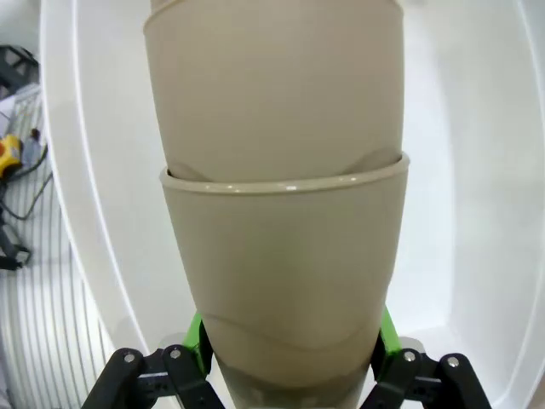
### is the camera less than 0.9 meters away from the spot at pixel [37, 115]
yes

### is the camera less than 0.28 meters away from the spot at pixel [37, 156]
no

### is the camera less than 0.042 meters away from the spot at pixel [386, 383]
no

